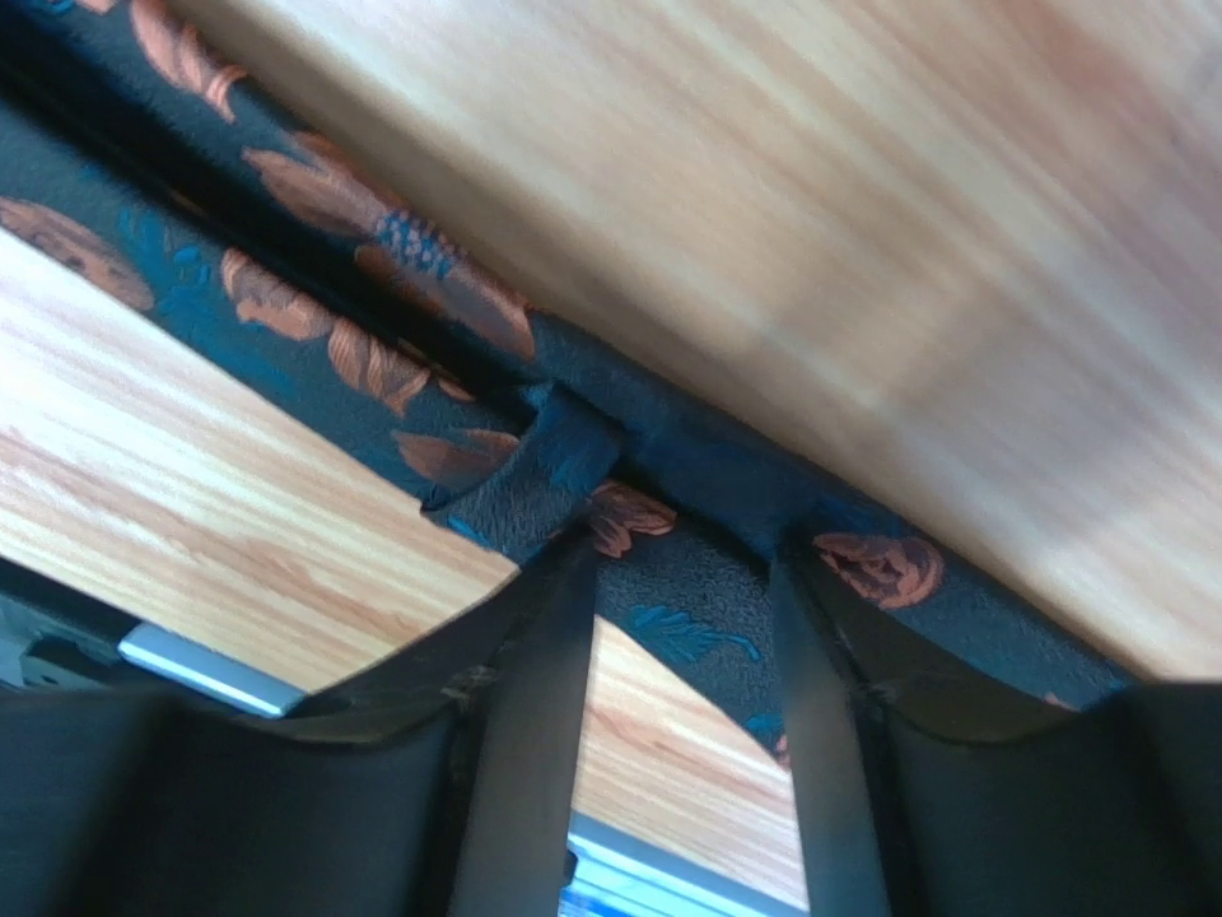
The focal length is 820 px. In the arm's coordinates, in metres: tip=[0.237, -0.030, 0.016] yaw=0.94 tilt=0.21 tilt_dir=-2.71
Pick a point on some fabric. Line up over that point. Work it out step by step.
Fabric: at (69, 110)
Where the gripper would land: (681, 550)
Gap right in the image: about -0.084 m
Gap up in the image: about 0.075 m
Image right, in the arm's axes = (cos(yaw), sin(yaw)) = (cos(0.94), sin(0.94)) = (0.590, 0.808)
Image up, in the arm's axes = (-sin(yaw), cos(yaw)) = (-0.808, 0.590)
Move = gap right * image right + gap up * image up = -0.084 * (0.590, 0.808) + 0.075 * (-0.808, 0.590) = (-0.110, -0.024) m
Target = tip + move = (0.237, -0.030) + (-0.110, -0.024) = (0.127, -0.054) m
Length of the move = sqrt((-0.110)^2 + (-0.024)^2) = 0.113 m
Lined up already (within 0.02 m)? 0.113 >= 0.02, so no
